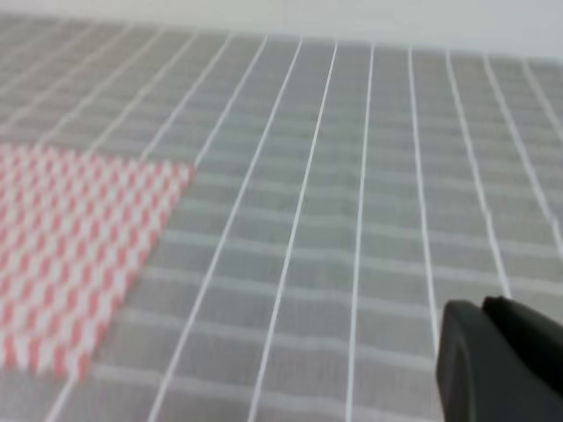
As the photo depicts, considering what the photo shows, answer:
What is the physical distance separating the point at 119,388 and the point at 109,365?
15 mm

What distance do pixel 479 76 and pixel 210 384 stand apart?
507mm

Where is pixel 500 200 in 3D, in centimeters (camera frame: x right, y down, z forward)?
(17.0, -2.0, 40.2)

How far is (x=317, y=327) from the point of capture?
291mm

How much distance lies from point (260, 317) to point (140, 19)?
54.2 centimetres

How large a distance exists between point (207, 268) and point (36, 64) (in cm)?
39.3

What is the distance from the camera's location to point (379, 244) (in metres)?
0.353

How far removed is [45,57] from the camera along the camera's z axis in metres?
0.602

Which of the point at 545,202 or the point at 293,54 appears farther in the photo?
the point at 293,54

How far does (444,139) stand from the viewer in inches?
18.90

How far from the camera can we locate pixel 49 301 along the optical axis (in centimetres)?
29.9

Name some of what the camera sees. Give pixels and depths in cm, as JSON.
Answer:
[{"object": "towel", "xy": [71, 255], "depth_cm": 33.0}]

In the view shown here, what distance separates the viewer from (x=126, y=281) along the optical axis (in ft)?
1.030

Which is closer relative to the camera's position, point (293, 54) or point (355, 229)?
point (355, 229)

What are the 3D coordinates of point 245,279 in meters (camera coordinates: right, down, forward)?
(-0.015, 0.032, 0.320)

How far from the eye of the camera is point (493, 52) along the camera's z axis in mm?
650

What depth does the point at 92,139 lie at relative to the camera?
0.450m

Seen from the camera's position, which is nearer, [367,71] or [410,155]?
[410,155]
